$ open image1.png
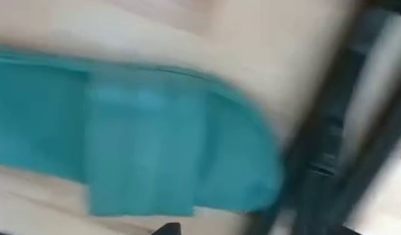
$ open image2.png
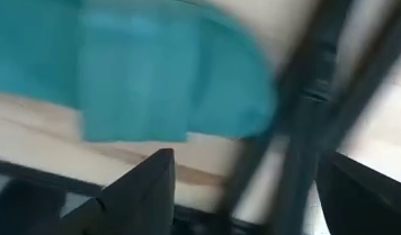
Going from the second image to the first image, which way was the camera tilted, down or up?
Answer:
up
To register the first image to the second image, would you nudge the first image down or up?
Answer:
up
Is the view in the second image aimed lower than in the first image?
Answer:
yes
